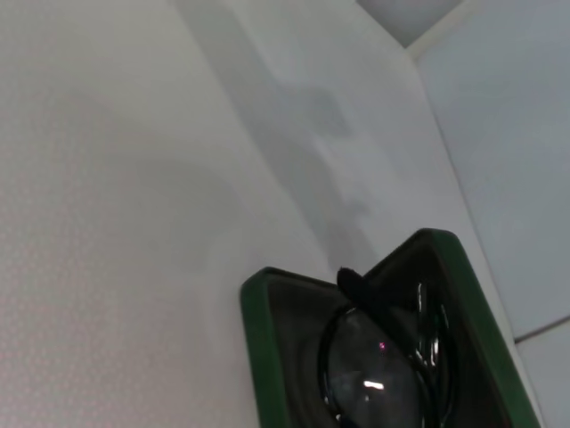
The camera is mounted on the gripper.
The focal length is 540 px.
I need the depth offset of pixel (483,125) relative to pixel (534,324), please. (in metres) 0.10 metres behind.
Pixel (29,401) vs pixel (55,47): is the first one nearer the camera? Yes
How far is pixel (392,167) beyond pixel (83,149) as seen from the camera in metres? About 0.22 metres.
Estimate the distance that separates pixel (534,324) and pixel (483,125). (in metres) The distance is about 0.20 metres.
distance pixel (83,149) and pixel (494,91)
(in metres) Straight line: 0.43 metres.
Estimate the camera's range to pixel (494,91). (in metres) 0.52 metres or so.
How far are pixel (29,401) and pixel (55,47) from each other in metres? About 0.14 metres.
